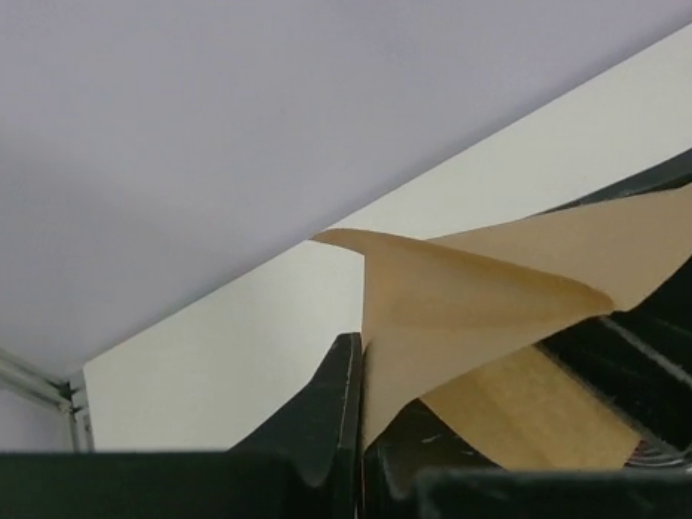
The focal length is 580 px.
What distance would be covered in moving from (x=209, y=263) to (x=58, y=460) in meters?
0.747

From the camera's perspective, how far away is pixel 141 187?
2.111 feet

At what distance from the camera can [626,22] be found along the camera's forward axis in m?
0.760

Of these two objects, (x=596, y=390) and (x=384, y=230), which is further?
(x=384, y=230)

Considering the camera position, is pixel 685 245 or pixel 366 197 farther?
pixel 366 197

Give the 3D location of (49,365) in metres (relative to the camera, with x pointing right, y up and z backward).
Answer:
(-0.399, -0.143, -0.778)

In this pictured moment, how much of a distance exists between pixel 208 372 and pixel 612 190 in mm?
648

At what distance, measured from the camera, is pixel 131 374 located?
0.762 meters

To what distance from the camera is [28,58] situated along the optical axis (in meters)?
0.511

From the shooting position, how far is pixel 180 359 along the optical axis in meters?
0.751

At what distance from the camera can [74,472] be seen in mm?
34

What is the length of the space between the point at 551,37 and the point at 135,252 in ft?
1.904

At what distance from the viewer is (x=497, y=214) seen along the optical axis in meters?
0.719

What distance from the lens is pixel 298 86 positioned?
63.6 cm

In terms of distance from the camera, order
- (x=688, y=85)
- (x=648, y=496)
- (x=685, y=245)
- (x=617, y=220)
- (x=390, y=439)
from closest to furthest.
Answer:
(x=648, y=496), (x=390, y=439), (x=685, y=245), (x=617, y=220), (x=688, y=85)

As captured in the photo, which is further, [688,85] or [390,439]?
[688,85]

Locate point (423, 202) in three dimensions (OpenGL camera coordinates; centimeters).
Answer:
(10.2, 7.5, -76.7)

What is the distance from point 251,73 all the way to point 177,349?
36.8 centimetres

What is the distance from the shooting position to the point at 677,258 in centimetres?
11.2

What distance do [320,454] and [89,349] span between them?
31.38 inches

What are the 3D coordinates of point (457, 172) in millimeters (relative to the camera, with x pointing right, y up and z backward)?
(149, 115, -776)

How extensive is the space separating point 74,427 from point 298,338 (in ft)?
1.125

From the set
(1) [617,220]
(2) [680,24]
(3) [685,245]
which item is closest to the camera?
(3) [685,245]
